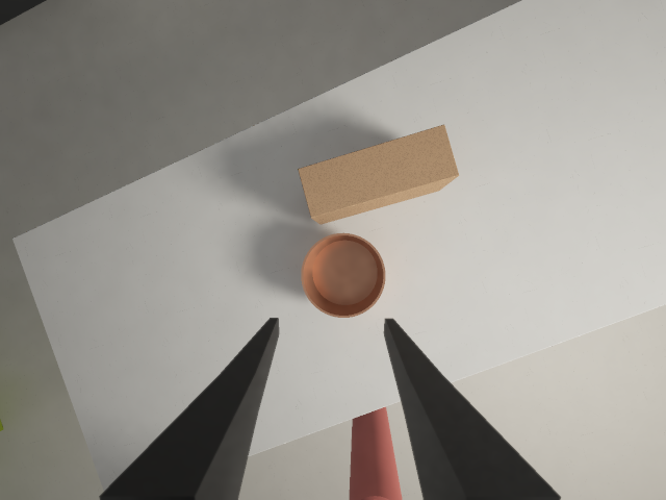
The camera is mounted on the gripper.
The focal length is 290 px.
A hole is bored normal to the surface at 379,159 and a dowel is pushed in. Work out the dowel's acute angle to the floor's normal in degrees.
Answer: about 0 deg
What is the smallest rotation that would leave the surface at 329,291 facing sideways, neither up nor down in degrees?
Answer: about 90 deg
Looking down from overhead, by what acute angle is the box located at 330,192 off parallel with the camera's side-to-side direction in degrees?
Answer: about 15 deg
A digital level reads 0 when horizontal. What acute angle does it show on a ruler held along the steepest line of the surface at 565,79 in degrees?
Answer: about 0 deg
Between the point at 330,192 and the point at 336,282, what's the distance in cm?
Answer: about 16 cm
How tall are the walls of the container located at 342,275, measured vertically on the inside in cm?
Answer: about 5 cm
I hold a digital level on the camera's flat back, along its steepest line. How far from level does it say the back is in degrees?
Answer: about 5 deg
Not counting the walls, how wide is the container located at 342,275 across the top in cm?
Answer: about 11 cm
